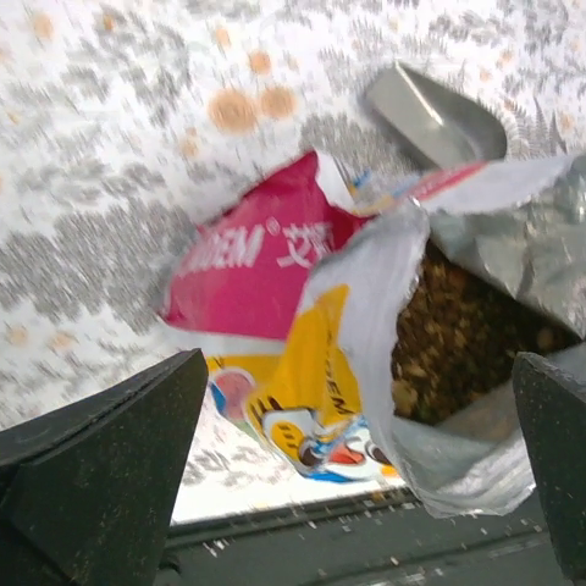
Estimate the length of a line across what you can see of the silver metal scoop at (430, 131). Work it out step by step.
Actual size ≈ 7.4 cm
Edges: (416, 159), (452, 90)
Size in pixels = √((452 - 416)² + (159 - 90)²) = 78 px
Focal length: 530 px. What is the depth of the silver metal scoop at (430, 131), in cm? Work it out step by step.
Distance = focal length × actual size / size in pixels = 530 × 7.4 / 78 = 50.3 cm
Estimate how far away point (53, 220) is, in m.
0.397
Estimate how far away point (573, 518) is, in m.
0.110
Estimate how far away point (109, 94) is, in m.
0.421
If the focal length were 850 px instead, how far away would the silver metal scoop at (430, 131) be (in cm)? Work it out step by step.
Distance = focal length × actual size / size in pixels = 850 × 7.4 / 78 = 80.6 cm
